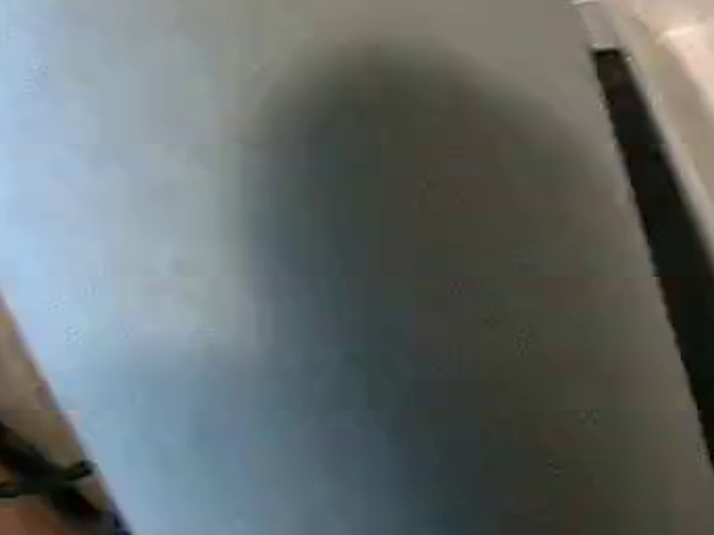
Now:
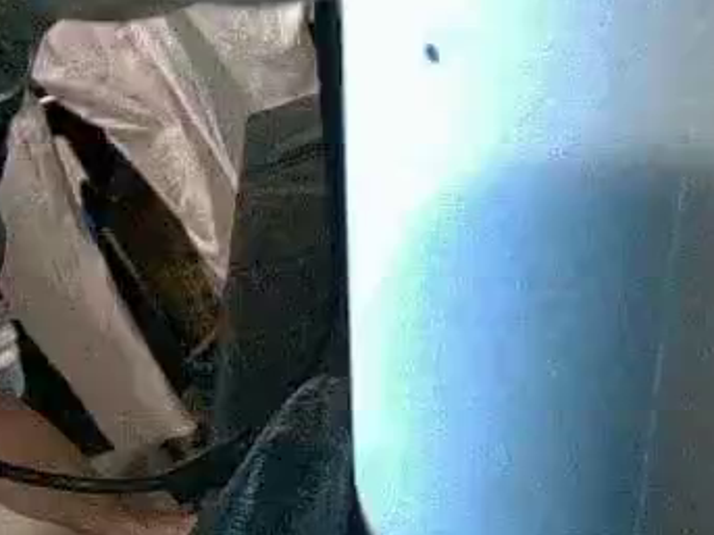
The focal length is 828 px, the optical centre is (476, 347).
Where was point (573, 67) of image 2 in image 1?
out of view
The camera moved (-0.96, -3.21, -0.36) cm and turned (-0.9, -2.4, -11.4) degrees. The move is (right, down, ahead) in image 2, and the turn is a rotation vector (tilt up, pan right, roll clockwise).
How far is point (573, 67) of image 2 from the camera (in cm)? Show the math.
Match in image 1: out of view, so can't triangulate
Depth ≈ 5.4 cm
